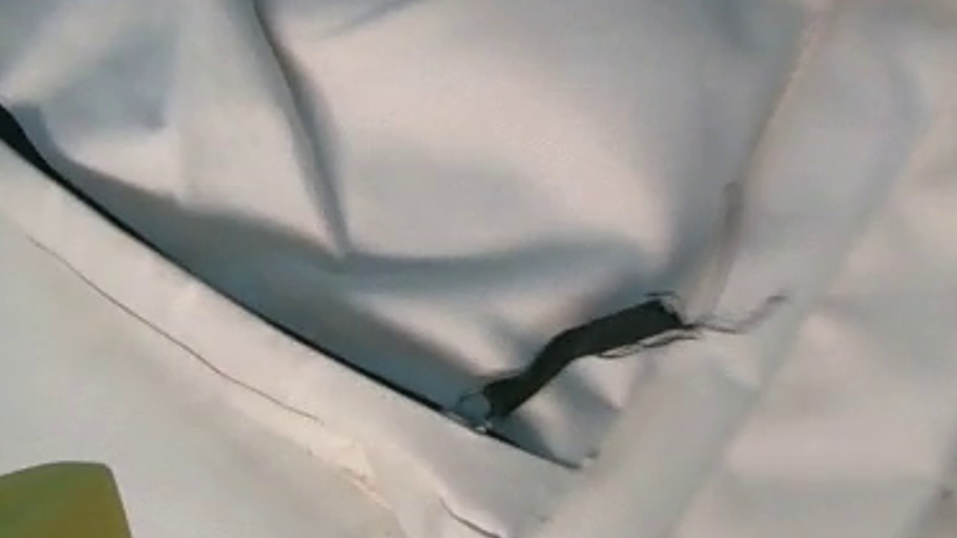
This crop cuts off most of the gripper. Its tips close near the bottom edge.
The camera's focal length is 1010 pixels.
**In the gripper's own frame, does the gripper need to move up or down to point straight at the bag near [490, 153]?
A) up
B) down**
B) down

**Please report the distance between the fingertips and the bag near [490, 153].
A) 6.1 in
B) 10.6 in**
A) 6.1 in

